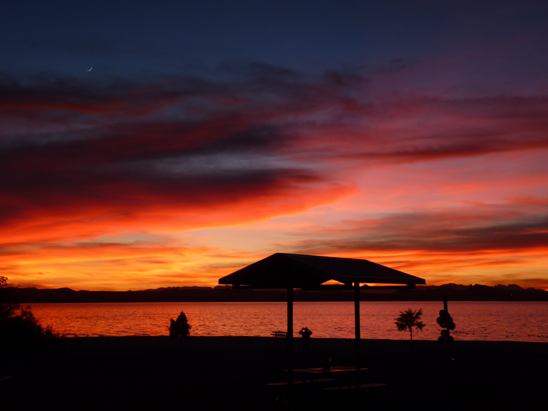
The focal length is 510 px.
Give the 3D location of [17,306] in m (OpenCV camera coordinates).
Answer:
(-18.44, 7.28, 36.78)

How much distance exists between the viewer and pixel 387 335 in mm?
71750

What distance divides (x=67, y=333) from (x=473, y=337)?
5893 cm

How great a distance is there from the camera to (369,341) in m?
42.9

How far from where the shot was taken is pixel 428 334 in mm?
77312

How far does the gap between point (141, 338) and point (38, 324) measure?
12.3 metres

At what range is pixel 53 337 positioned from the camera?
1368 inches

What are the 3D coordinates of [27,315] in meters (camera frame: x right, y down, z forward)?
(-17.68, 7.87, 36.59)

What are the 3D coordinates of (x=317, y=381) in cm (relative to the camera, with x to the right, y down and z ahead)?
(140, 566, 1642)

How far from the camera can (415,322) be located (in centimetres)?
3809

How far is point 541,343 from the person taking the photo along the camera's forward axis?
4091cm

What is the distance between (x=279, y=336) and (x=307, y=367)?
2495 centimetres

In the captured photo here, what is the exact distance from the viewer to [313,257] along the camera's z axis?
15.4m

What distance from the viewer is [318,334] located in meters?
79.0

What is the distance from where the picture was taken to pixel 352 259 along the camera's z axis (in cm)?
1753
